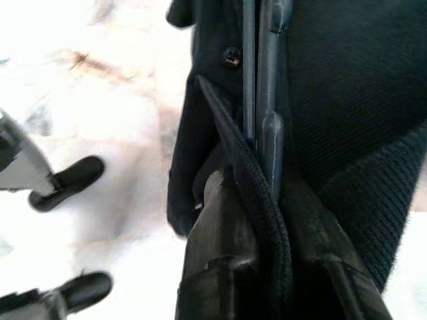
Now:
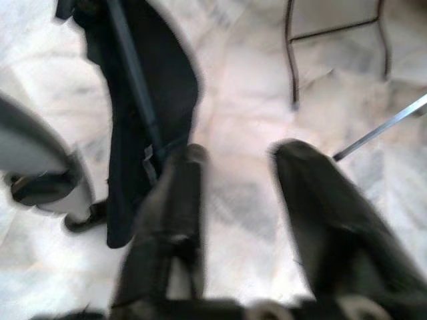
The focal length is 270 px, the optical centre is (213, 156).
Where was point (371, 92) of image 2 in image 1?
out of view
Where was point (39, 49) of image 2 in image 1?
out of view
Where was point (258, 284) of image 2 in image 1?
hidden
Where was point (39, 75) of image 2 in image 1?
out of view
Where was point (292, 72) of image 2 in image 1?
out of view
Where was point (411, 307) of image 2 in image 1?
on the gripper
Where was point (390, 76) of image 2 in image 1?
out of view
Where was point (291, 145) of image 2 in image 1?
on the gripper
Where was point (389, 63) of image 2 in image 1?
out of view
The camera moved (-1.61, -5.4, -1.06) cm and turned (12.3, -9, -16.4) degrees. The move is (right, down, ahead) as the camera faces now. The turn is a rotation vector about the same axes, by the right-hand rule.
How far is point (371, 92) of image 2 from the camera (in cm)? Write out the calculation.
Same point in image 1: out of view, so can't triangulate
Depth ≈ 103.1 cm
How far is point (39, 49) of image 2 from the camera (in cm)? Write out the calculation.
Same point in image 1: out of view, so can't triangulate
Depth ≈ 94.9 cm
